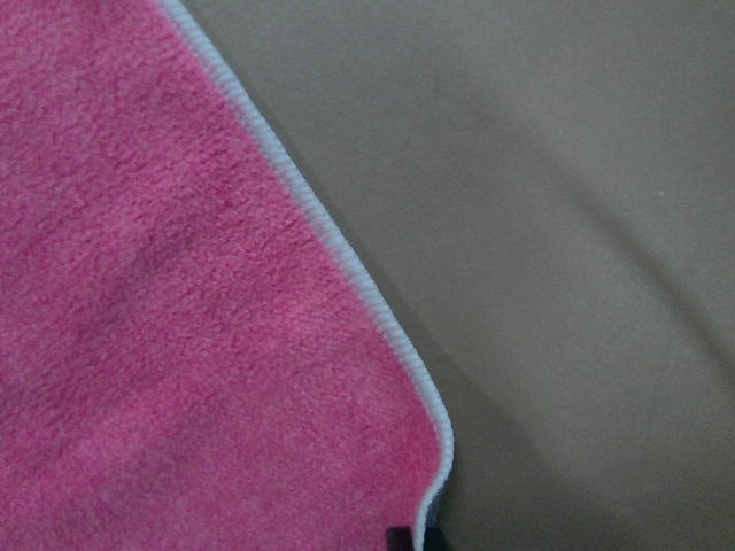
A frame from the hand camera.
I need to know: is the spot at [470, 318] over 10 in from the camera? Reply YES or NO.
NO

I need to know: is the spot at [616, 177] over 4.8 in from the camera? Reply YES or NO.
YES

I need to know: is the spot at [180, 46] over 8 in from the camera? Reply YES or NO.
NO

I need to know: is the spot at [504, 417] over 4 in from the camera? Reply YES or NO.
YES

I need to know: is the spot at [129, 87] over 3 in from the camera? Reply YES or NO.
YES

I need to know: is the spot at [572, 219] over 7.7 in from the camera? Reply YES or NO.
NO

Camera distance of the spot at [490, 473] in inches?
The spot at [490, 473] has a depth from the camera of 6.5 in.

